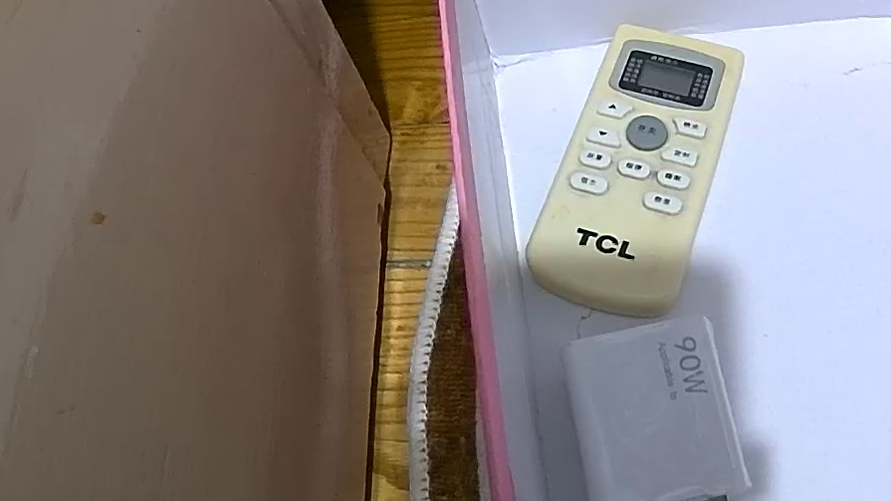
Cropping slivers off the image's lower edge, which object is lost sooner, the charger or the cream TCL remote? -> the charger
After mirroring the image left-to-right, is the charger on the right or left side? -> left
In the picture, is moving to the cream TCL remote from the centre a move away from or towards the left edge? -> away from
